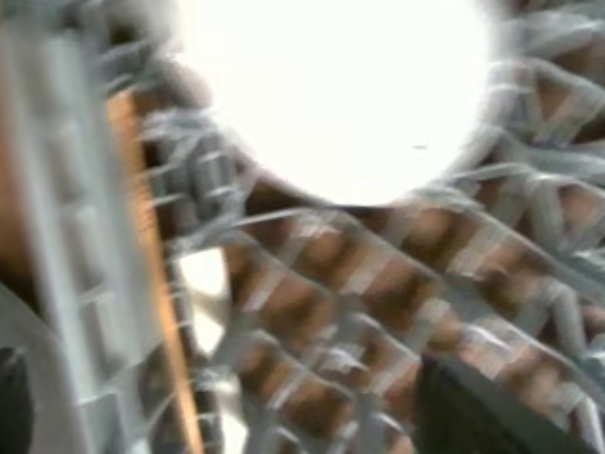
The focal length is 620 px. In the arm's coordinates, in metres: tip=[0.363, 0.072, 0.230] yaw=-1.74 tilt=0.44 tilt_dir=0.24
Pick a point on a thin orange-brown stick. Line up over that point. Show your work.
Thin orange-brown stick: pixel (152, 250)
Spot straight below the gripper: (305, 215)
Error right in the image ≈ -0.081 m
Error up in the image ≈ -0.020 m
Image right, in the arm's axes = (cos(yaw), sin(yaw)) = (cos(-1.74), sin(-1.74)) = (-0.168, -0.986)
Image up, in the arm's axes = (-sin(yaw), cos(yaw)) = (0.986, -0.168)
Move = error right * image right + error up * image up = -0.081 * (-0.168, -0.986) + (-0.020) * (0.986, -0.168) = (-0.006, 0.083) m
Target = tip + move = (0.363, 0.072) + (-0.006, 0.083) = (0.357, 0.155) m
Length of the move = sqrt((-0.006)^2 + 0.083^2) = 0.083 m
Lined up already (within 0.02 m)? 0.083 >= 0.02, so no
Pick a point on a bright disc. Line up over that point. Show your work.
Bright disc: pixel (307, 8)
Spot straight below the gripper: (305, 215)
Error right in the image ≈ 0.007 m
Error up in the image ≈ 0.076 m
Image right, in the arm's axes = (cos(yaw), sin(yaw)) = (cos(-1.74), sin(-1.74)) = (-0.168, -0.986)
Image up, in the arm's axes = (-sin(yaw), cos(yaw)) = (0.986, -0.168)
Move = error right * image right + error up * image up = 0.007 * (-0.168, -0.986) + 0.076 * (0.986, -0.168) = (0.074, -0.020) m
Target = tip + move = (0.363, 0.072) + (0.074, -0.020) = (0.437, 0.052) m
Length of the move = sqrt(0.074^2 + (-0.020)^2) = 0.077 m
Lined up already (within 0.02 m)? 0.077 >= 0.02, so no
